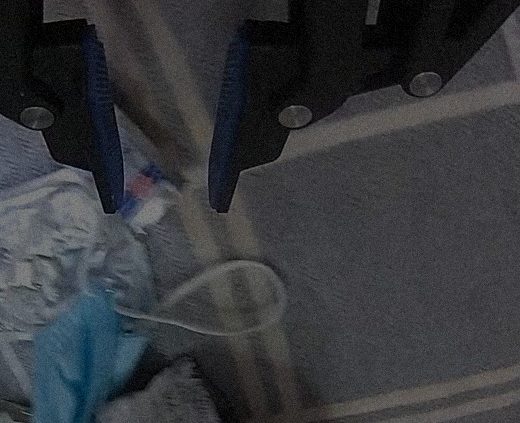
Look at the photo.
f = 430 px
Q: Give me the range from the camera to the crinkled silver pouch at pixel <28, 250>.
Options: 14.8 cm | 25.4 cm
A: 14.8 cm
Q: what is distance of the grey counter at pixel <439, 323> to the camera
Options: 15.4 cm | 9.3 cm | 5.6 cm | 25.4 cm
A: 15.4 cm
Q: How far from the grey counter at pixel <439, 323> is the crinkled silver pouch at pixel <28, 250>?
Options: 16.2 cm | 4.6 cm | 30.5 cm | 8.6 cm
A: 16.2 cm
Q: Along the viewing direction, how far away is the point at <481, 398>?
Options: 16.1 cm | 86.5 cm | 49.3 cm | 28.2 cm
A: 16.1 cm
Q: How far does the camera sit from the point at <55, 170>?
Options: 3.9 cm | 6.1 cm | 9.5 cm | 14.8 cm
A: 14.8 cm
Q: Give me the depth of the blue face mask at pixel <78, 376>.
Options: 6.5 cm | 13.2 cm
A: 13.2 cm
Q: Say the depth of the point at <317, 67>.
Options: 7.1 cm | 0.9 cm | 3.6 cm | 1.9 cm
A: 7.1 cm
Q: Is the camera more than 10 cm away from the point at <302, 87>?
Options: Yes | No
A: No
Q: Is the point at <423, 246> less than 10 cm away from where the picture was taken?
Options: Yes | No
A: No
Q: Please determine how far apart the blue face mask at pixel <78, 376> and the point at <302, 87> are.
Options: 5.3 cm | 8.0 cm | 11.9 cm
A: 11.9 cm
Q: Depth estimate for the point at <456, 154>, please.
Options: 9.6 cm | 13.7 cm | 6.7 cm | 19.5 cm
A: 13.7 cm
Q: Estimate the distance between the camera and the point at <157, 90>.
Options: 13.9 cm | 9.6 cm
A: 13.9 cm
